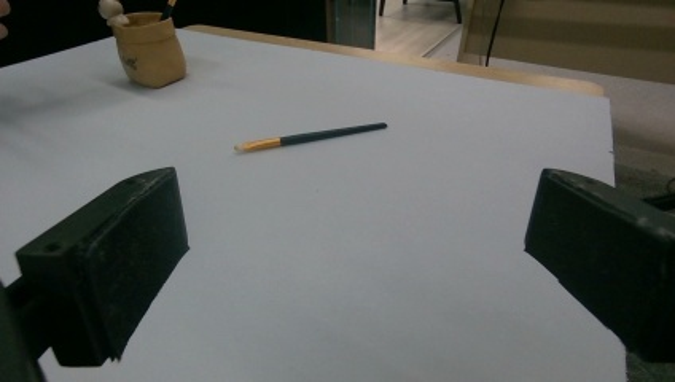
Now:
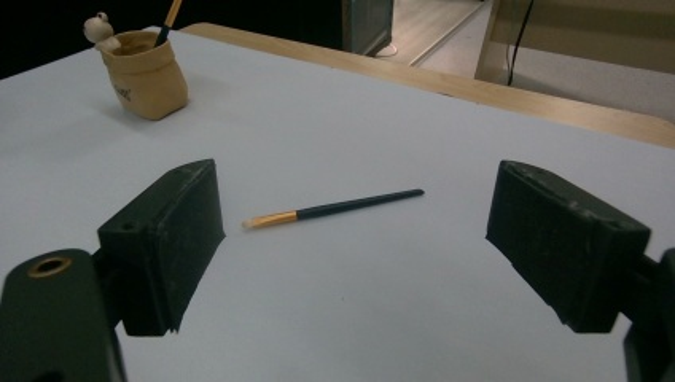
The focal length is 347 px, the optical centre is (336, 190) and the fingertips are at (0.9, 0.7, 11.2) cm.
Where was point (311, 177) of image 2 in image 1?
[294, 119]
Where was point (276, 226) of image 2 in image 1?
[263, 150]
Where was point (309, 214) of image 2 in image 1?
[292, 140]
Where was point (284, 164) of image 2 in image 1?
[270, 113]
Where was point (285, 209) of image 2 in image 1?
[271, 137]
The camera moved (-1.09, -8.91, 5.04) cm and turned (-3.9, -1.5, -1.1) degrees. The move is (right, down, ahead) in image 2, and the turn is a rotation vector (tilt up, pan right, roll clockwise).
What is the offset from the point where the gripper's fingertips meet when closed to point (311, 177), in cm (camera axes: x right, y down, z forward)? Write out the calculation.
Same point in image 1: (294, 119)
Lens distortion: small
Corrected for the turn = (294, 119) rotated by (3.9, 1.5, 1.1) degrees = (304, 94)
Parallax in y = 94 - 177 = -83 px
Pixels from centre = 94 - 190 = -96 px
Depth = (focal length × move down - pixels from centre × move ahead) / parallax = (347 × (-8.91) - (-96) × 5.04) / (-83) = (-3091.77 - (-483.84)) / (-83) = -2607.93 / (-83) = 31.4 cm
Right of the camera = (x - centre x) × depth / focal length = (311 - 336) × 31.4 / 347 = -2.3 cm
Down from the camera = (y - centre y) × depth / focal length = (177 - 190) × 31.4 / 347 = -1.2 cm
From the fingertips = (right, down, depth) - fingertips = (-2.3, -1.2, 31.4) - (0.9, 0.7, 11.2) = (-3.2, -1.9, 20.2) cm
Between the fingers? no
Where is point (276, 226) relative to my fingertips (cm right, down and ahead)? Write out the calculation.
Same point in image 1: (263, 150)
Lens distortion: small
Corrected for the turn = (263, 150) rotated by (3.9, 1.5, 1.1) degrees = (273, 125)
Parallax in y = 125 - 226 = -101 px
Pixels from centre = 125 - 190 = -65 px
Depth = (focal length × move down - pixels from centre × move ahead) / parallax = (347 × (-8.91) - (-65) × 5.04) / (-101) = (-3091.77 - (-327.6)) / (-101) = -2764.17 / (-101) = 27.4 cm
Right of the camera = (x - centre x) × depth / focal length = (276 - 336) × 27.4 / 347 = -4.7 cm
Down from the camera = (y - centre y) × depth / focal length = (226 - 190) × 27.4 / 347 = 2.8 cm
From the fingertips = (right, down, depth) - fingertips = (-4.7, 2.8, 27.4) - (0.9, 0.7, 11.2) = (-5.6, 2.1, 16.2) cm
Between the fingers? no
